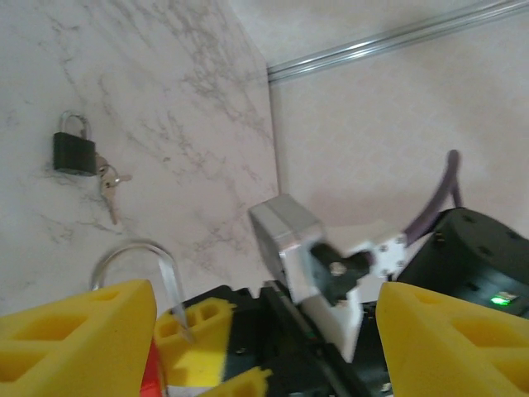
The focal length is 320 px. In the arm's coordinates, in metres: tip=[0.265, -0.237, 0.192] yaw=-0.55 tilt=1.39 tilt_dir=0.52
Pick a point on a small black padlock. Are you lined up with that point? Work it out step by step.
Small black padlock: at (75, 153)
Where the gripper would land if lowered straight down: left of the picture
Error right in the picture ≈ 0.037 m
Error up in the picture ≈ 0.126 m
Picture right, in the arm's axes = (cos(yaw), sin(yaw)) = (cos(-0.55), sin(-0.55)) = (0.853, -0.523)
Picture up, in the arm's axes = (-sin(yaw), cos(yaw)) = (0.523, 0.853)
Move = error right × picture right + error up × picture up = 0.037 × (0.853, -0.523) + 0.126 × (0.523, 0.853) = (0.097, 0.088) m
Goal = tip + move = (0.265, -0.237) + (0.097, 0.088) = (0.362, -0.149) m
Distance to move = √(0.097² + 0.088²) = 0.131 m
Lined up (within 0.02 m)? 0.131 ≥ 0.02, so no
